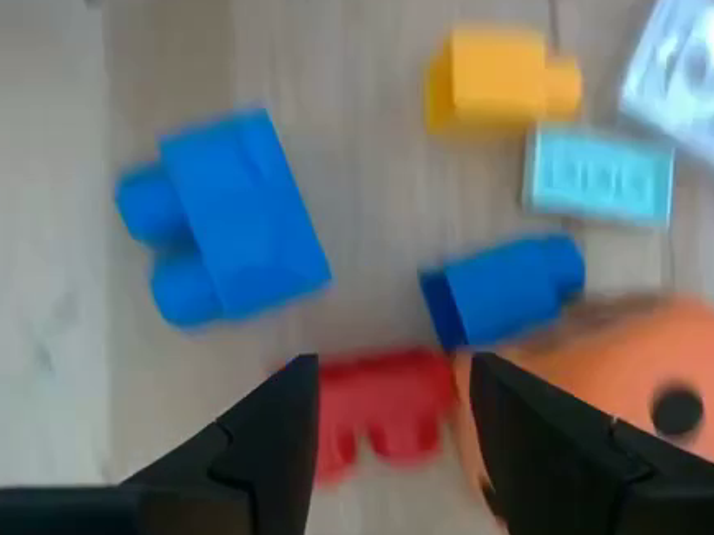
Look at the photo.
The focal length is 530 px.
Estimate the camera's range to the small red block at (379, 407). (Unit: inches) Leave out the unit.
7.2
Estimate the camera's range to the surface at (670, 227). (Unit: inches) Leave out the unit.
10.0
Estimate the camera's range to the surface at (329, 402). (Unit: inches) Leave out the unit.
7.1
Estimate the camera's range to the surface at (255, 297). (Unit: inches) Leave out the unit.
7.1
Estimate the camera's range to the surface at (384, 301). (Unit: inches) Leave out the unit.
8.8
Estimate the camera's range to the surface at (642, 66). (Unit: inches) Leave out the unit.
9.4
